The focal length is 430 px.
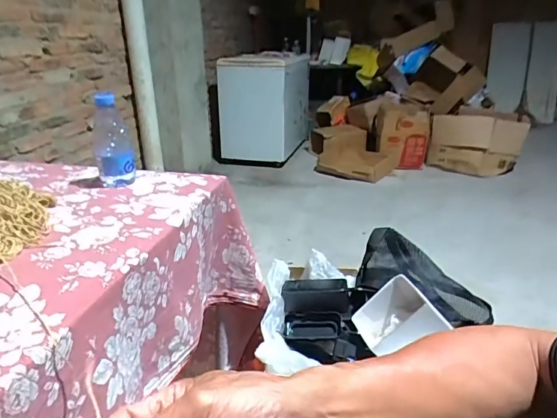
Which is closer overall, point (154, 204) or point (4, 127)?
point (154, 204)

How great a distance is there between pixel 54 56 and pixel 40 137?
44.2 centimetres

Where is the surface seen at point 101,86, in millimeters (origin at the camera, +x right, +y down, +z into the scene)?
(-933, -649, 2259)

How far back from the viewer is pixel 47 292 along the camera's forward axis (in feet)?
1.552

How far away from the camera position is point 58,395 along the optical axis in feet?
1.346

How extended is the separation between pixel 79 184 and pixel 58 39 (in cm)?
163.4

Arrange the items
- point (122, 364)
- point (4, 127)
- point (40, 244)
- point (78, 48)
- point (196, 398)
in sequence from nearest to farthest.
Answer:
point (196, 398), point (122, 364), point (40, 244), point (4, 127), point (78, 48)

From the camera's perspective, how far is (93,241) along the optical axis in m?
0.584

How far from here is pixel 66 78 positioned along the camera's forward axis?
2.074 m

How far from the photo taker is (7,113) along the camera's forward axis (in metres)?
1.723

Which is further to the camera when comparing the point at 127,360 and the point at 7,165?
the point at 7,165

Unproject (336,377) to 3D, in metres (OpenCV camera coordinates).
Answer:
(0.042, 0.122, 0.311)

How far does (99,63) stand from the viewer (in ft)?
7.697

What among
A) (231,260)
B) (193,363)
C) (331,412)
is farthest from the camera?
(193,363)

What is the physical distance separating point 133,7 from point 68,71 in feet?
2.474

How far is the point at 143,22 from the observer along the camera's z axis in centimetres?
260.2

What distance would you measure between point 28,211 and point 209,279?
350 millimetres

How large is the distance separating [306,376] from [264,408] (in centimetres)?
4.0

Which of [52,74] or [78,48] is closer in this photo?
[52,74]

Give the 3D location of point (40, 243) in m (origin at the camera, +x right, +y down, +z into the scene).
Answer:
(-0.320, 0.046, 0.573)

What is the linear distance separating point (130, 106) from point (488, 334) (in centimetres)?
250.1

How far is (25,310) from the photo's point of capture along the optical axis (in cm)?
43.9

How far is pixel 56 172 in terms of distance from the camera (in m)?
0.859
